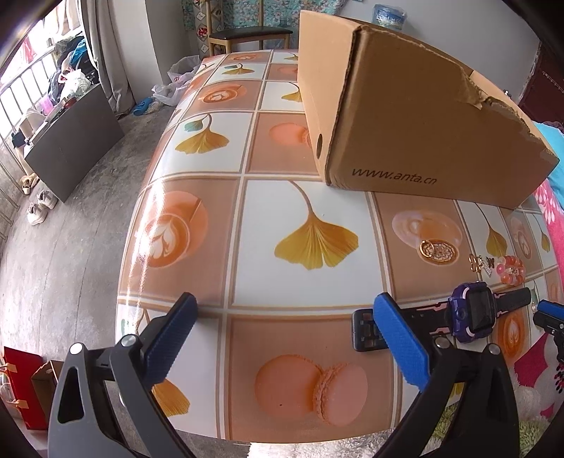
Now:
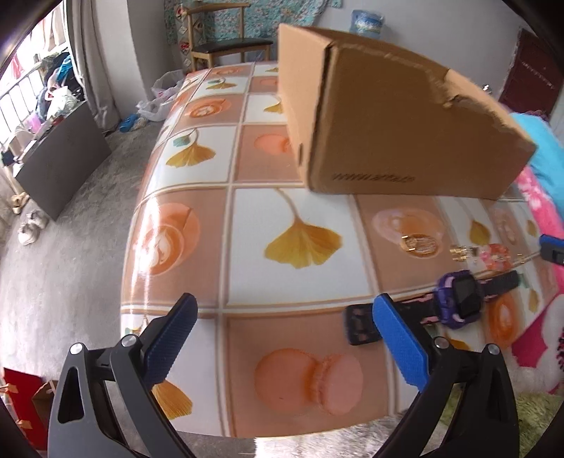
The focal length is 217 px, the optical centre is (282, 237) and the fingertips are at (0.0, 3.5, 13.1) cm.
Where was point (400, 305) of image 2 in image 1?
[413, 311]
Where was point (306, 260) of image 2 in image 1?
[319, 261]
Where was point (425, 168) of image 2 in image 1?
[448, 171]
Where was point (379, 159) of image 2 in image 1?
[402, 157]
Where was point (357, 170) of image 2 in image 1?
[379, 167]
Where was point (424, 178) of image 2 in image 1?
[446, 181]
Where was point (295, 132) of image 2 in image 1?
[314, 122]
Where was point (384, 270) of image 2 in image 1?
[400, 276]
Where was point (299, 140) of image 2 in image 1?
[318, 130]
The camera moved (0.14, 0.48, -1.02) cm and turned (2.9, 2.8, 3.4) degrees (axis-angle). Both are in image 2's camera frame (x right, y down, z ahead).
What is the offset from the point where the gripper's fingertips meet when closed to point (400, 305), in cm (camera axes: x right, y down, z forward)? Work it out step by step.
In image 1: (413, 311)
Lens distortion: too large to triangulate
Estimated depth ≈ 9.0 cm
Right of the camera ≈ 5.7 cm
Down from the camera ≈ 3.3 cm
From the fingertips = (right, down, depth) - fingertips = (5.7, 3.3, 9.0) - (0.0, 3.5, 13.1) = (5.7, -0.2, -4.1) cm
Would closing now pinch that exact spot? no
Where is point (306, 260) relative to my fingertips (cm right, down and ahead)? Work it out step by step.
In image 1: (319, 261)
Lens distortion: small
With the camera's turn undone = (319, 261) rotated by (-2.9, -2.8, -3.4) degrees = (310, 270)
Disparity in y = 270 - 260 = 10 px
Pixels from centre = 270 - 237 = 33 px
Depth = (focal length · move down - pixels from centre · move ahead) / disparity = (217 · 0.48 - 33 · (-1.02)) / 10 = (104.16 - (-33.66)) / 10 = 137.82 / 10 = 13.8 cm
Right of the camera = (x - centre x) · depth / focal length = (306 - 282) · 13.8 / 217 = 1.5 cm
Down from the camera = (y - centre y) · depth / focal length = (260 - 237) · 13.8 / 217 = 1.5 cm
From the fingertips = (right, down, depth) - fingertips = (1.5, 1.5, 13.8) - (0.0, 3.5, 13.1) = (1.5, -2.0, 0.7) cm
Would closing now pinch that exact spot? maybe
